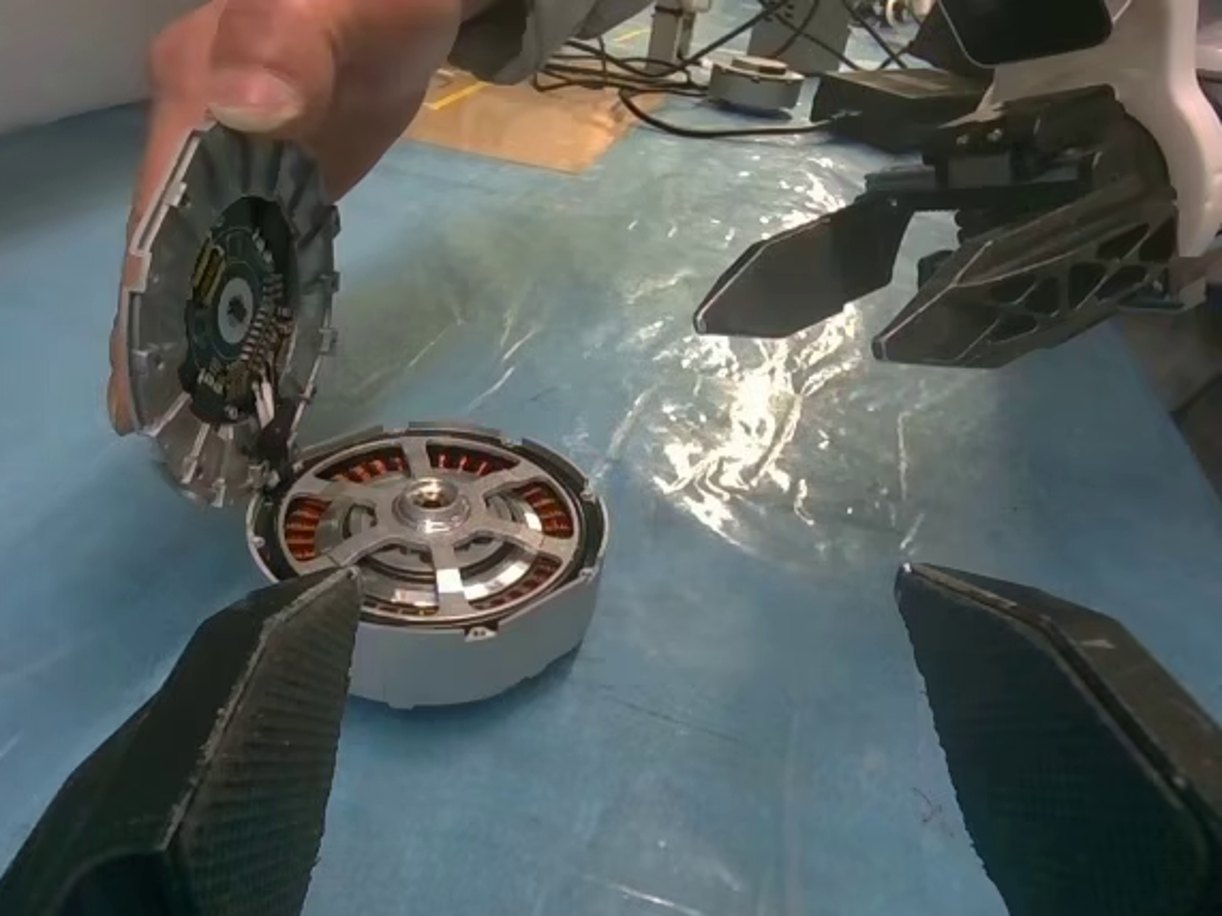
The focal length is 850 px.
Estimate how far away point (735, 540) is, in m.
0.27
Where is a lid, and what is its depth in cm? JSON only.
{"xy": [225, 311], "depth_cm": 19.3}
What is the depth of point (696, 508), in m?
0.28
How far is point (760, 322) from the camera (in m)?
0.24
